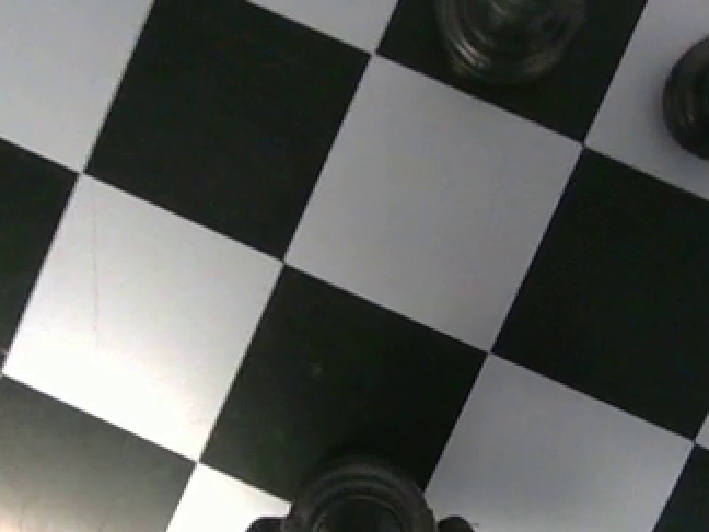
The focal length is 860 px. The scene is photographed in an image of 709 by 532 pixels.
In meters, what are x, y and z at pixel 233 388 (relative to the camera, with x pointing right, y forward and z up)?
(-0.017, 0.122, -0.018)

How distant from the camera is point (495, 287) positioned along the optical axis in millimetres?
120

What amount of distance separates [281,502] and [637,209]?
6.5cm

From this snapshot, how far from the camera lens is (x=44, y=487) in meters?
0.12

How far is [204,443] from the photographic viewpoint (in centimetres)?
12.3

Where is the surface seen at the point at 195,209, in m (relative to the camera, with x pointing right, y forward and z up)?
(-0.022, 0.121, 0.008)

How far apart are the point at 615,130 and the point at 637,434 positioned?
0.04 meters

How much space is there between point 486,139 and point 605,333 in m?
0.03

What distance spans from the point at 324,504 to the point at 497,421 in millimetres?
27

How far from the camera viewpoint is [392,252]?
120mm

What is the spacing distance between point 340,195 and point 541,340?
3.5 cm

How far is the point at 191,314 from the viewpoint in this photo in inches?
4.79

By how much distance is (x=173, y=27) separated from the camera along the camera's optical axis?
4.69 inches

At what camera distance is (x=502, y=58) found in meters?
0.11

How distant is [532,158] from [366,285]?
29 mm

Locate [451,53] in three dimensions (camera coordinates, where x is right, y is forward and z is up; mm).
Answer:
(13, 114, 28)

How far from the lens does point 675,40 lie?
0.12m

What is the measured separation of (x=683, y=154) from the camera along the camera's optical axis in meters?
0.12
